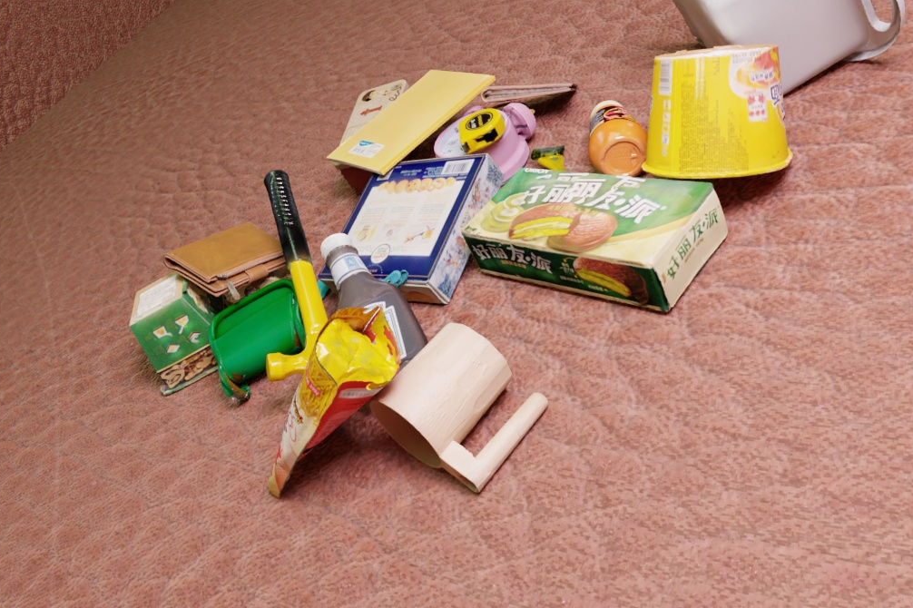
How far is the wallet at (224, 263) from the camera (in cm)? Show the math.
Edge pixels: (184, 278), (279, 241)
Physical span ≈ 12.5 cm
Span in the image = √((279 - 184)² + (278 - 241)²) = 102 px
Focal length ≈ 830 px
Distance = focal length · physical span / span in the image = 830 · 12.5 / 102 = 101.7 cm
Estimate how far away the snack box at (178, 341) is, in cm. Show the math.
Edge pixels: (153, 282), (201, 379)
Physical span ≈ 13.7 cm
Span in the image = √((201 - 153)² + (379 - 282)²) = 108 px
Distance = focal length · physical span / span in the image = 830 · 13.7 / 108 = 105.3 cm
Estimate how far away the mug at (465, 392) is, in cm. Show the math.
Edge pixels: (406, 363), (510, 454)
Physical span ≈ 12.2 cm
Span in the image = √((510 - 406)² + (454 - 363)²) = 138 px
Distance = focal length · physical span / span in the image = 830 · 12.2 / 138 = 73.4 cm
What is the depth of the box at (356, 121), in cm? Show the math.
Edge pixels: (402, 79), (354, 191)
Physical span ≈ 17.8 cm
Span in the image = √((402 - 354)² + (191 - 79)²) = 122 px
Distance = focal length · physical span / span in the image = 830 · 17.8 / 122 = 121.1 cm
